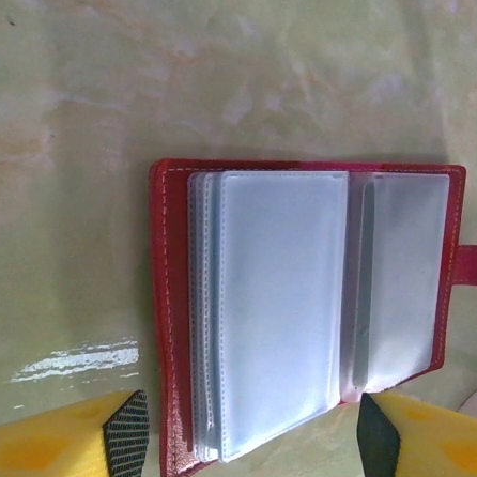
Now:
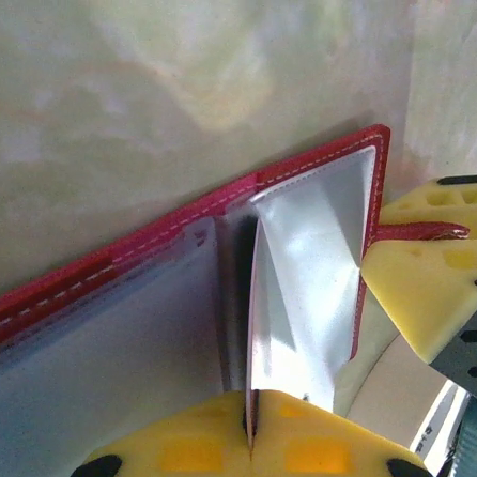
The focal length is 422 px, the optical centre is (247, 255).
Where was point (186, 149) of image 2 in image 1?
[338, 131]
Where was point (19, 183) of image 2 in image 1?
[271, 118]
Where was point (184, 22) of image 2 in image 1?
[344, 70]
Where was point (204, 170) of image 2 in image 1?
[345, 147]
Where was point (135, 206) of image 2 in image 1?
[311, 151]
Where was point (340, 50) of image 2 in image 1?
[424, 107]
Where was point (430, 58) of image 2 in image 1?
out of view
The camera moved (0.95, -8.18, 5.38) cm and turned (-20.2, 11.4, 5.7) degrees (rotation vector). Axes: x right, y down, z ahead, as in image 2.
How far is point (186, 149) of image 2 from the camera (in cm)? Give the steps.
Match in image 1: (338, 131)
Lens distortion: small
With the camera's turn undone = (338, 131) rotated by (20.2, -11.4, -5.7) degrees = (238, -59)
Shift in y = -59 - 149 = -208 px
Pixels from centre = -59 - 255 = -314 px
Depth = (focal length * move down - pixels from centre * move ahead) / shift = (422 * (-8.18) - (-314) * 5.38) / (-208) = (-3451.96 - (-1689.32)) / (-208) = -1762.64 / (-208) = 8.5 cm
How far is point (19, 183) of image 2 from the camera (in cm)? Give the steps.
Match in image 1: (271, 118)
Lens distortion: small
With the camera's turn undone = (271, 118) rotated by (20.2, -11.4, -5.7) degrees = (156, -78)
Shift in y = -78 - 183 = -261 px
Pixels from centre = -78 - 255 = -333 px
Depth = (focal length * move down - pixels from centre * move ahead) / shift = (422 * (-8.18) - (-333) * 5.38) / (-261) = (-3451.96 - (-1791.54)) / (-261) = -1660.42 / (-261) = 6.4 cm
